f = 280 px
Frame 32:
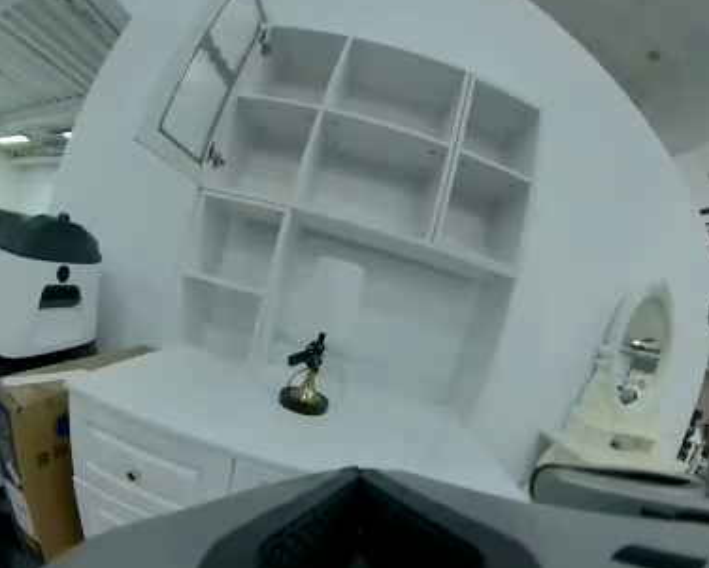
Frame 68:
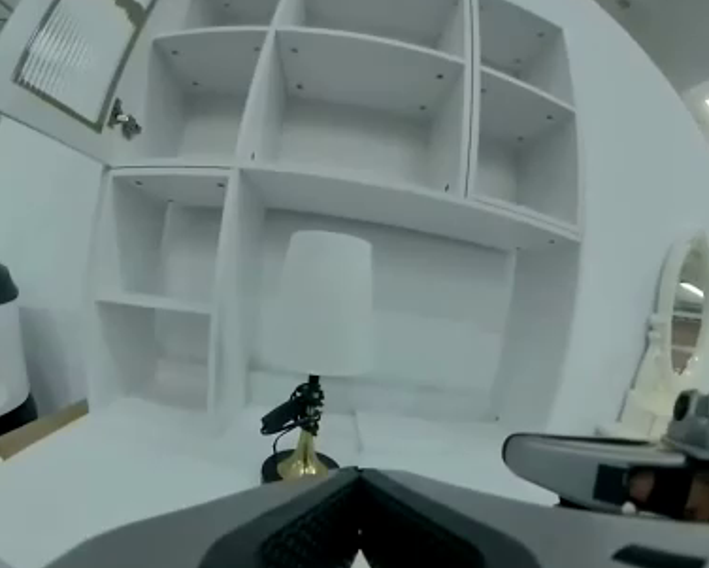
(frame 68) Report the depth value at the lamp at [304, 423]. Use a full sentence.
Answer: The z-distance from the camera to the lamp at [304, 423] is 36.9 centimeters.
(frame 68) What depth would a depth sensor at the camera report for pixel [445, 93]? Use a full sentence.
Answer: The estimated depth of pixel [445, 93] from the camera is 57.9 centimeters.
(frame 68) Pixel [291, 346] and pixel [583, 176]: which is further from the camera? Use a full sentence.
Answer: Comparing pixel [291, 346] with pixel [583, 176], the object at greater depth is pixel [583, 176].
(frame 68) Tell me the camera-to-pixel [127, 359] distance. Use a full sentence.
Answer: The camera sees pixel [127, 359] at a depth of 53.1 centimeters.
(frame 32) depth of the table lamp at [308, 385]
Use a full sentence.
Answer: Along the camera's viewing axis, the table lamp at [308, 385] is 66.6 centimeters out.
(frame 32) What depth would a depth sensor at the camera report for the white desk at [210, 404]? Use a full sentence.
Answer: The white desk at [210, 404] has a depth from the camera of 52.8 centimeters.
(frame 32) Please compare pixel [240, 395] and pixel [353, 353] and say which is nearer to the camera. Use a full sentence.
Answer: Pixel [240, 395] and pixel [353, 353] differ in depth, and the closer of them is pixel [240, 395].
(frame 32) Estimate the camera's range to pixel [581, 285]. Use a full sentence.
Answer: From where the picture was taken, pixel [581, 285] is about 101.4 centimeters away.
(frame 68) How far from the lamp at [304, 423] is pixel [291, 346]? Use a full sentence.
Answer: From pixel [291, 346] to the lamp at [304, 423] it is 12.9 centimeters.
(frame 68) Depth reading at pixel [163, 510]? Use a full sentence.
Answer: The camera is separated from pixel [163, 510] by 25.7 centimeters.
